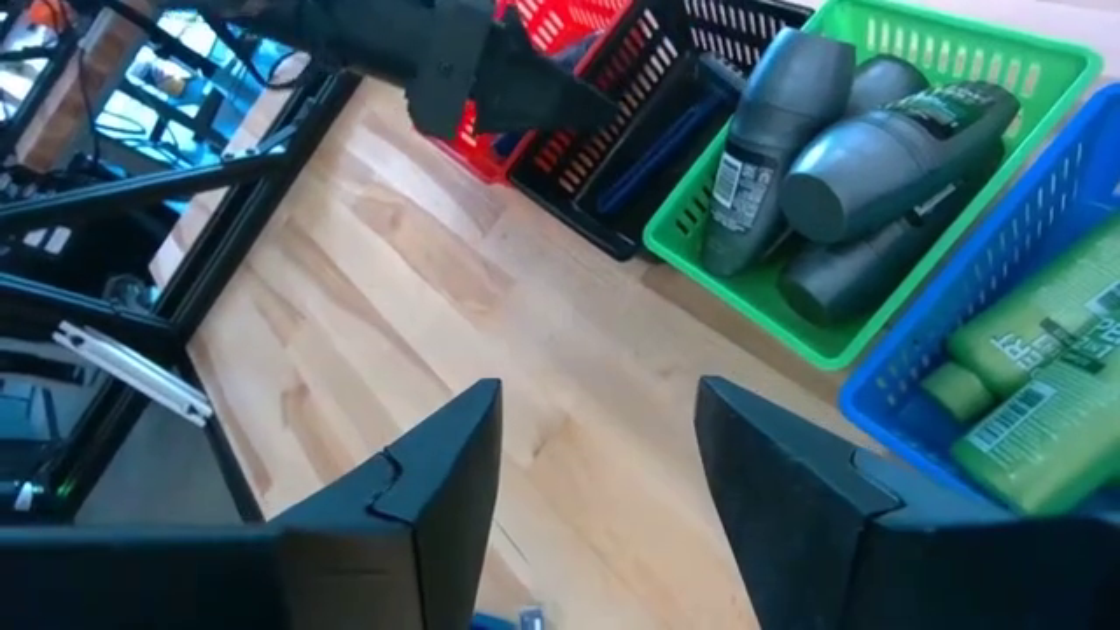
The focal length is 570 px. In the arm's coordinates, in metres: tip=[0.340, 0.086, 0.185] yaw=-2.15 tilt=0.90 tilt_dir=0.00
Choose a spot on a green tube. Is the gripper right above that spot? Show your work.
Green tube: at (1021, 333)
Spot straight below the gripper: (821, 478)
Gap right in the image ≈ 0.082 m
Gap up in the image ≈ 0.046 m
Image right, in the arm's axes = (cos(yaw), sin(yaw)) = (cos(-2.15), sin(-2.15)) = (-0.547, -0.837)
Image up, in the arm's axes = (-sin(yaw), cos(yaw)) = (0.837, -0.547)
Move = gap right * image right + gap up * image up = 0.082 * (-0.547, -0.837) + 0.046 * (0.837, -0.547) = (-0.006, -0.094) m
Goal = tip + move = (0.340, 0.086) + (-0.006, -0.094) = (0.334, -0.008) m
Distance to move = sqrt((-0.006)^2 + (-0.094)^2) = 0.094 m
Lined up (within 0.02 m)? 0.094 >= 0.02, so no
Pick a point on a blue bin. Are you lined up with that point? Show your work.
Blue bin: at (1063, 198)
Spot straight below the gripper: (821, 478)
Gap right in the image ≈ 0.108 m
Gap up in the image ≈ 0.102 m
Image right, in the arm's axes = (cos(yaw), sin(yaw)) = (cos(-2.15), sin(-2.15)) = (-0.547, -0.837)
Image up, in the arm's axes = (-sin(yaw), cos(yaw)) = (0.837, -0.547)
Move = gap right * image right + gap up * image up = 0.108 * (-0.547, -0.837) + 0.102 * (0.837, -0.547) = (0.026, -0.146) m
Goal = tip + move = (0.340, 0.086) + (0.026, -0.146) = (0.366, -0.060) m
Distance to move = sqrt(0.026^2 + (-0.146)^2) = 0.148 m
Lined up (within 0.02 m)? 0.148 >= 0.02, so no
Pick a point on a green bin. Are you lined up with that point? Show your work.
Green bin: at (963, 49)
Spot straight below the gripper: (821, 478)
Gap right in the image ≈ 0.089 m
Gap up in the image ≈ 0.167 m
Image right, in the arm's axes = (cos(yaw), sin(yaw)) = (cos(-2.15), sin(-2.15)) = (-0.547, -0.837)
Image up, in the arm's axes = (-sin(yaw), cos(yaw)) = (0.837, -0.547)
Move = gap right * image right + gap up * image up = 0.089 * (-0.547, -0.837) + 0.167 * (0.837, -0.547) = (0.091, -0.166) m
Goal = tip + move = (0.340, 0.086) + (0.091, -0.166) = (0.431, -0.080) m
Distance to move = sqrt(0.091^2 + (-0.166)^2) = 0.189 m
Lined up (within 0.02 m)? 0.189 >= 0.02, so no
